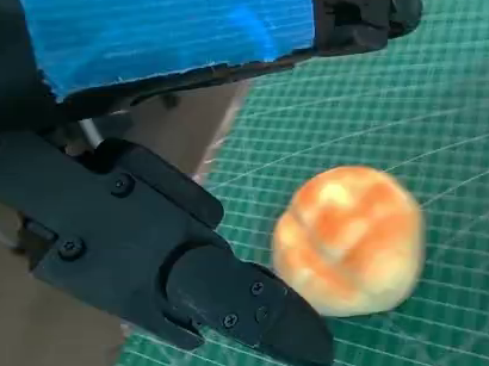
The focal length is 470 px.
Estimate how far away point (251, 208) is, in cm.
31.0
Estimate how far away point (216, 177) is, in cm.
33.9
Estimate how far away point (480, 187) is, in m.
0.26
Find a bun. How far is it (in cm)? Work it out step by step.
Pixel: (350, 240)
Endpoints: (272, 241), (423, 241)
Span in pixels = 423 - 272 = 151 px
True span ≈ 7.6 cm
Depth = focal length · true span / span in pixels = 470 · 7.6 / 151 = 23.7 cm
